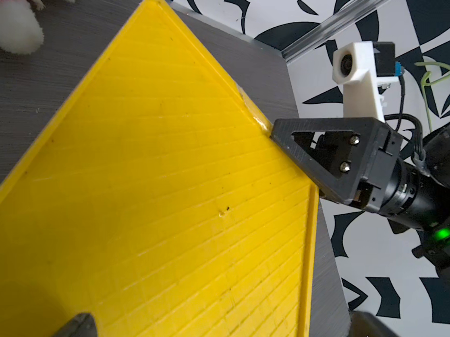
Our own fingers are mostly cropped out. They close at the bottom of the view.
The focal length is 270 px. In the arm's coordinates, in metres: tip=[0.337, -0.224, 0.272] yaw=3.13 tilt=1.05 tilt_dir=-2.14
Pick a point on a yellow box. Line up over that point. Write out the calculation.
Yellow box: at (147, 221)
Spot straight below the gripper: (150, 318)
Offset right in the picture ≈ -0.004 m
Offset up in the picture ≈ 0.043 m
Picture right, in the arm's axes = (cos(yaw), sin(yaw)) = (cos(3.13), sin(3.13)) = (-1.000, 0.012)
Picture up, in the arm's axes = (-sin(yaw), cos(yaw)) = (-0.012, -1.000)
Move = offset right × picture right + offset up × picture up = -0.004 × (-1.000, 0.012) + 0.043 × (-0.012, -1.000) = (0.003, -0.043) m
Target = tip + move = (0.337, -0.224) + (0.003, -0.043) = (0.340, -0.267) m
Distance to move = √(0.003² + (-0.043)²) = 0.043 m
Lined up already (within 0.02 m)? 0.043 ≥ 0.02, so no
